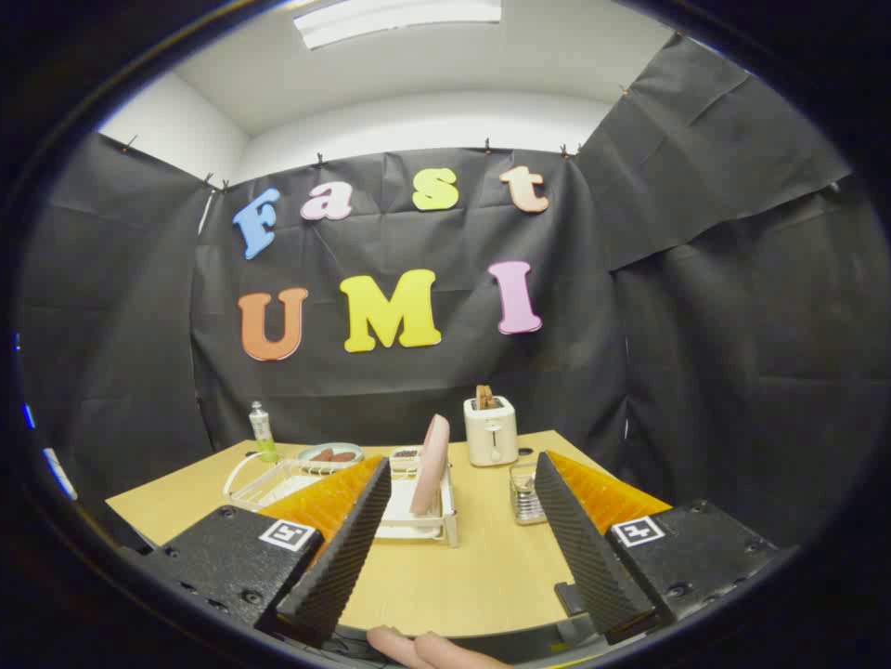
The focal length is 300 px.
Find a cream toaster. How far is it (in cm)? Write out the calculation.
Pixel: (490, 432)
Endpoints: (466, 433), (516, 428)
Span in the image = √((516 - 466)² + (433 - 428)²) = 50 px
Actual span ≈ 12.4 cm
Distance from the camera = focal length · actual span / span in the image = 300 · 12.4 / 50 = 74.4 cm
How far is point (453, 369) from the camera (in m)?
1.040
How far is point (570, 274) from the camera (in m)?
1.095
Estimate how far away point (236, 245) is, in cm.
98.3
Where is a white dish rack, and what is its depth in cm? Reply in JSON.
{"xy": [419, 520], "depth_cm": 35.0}
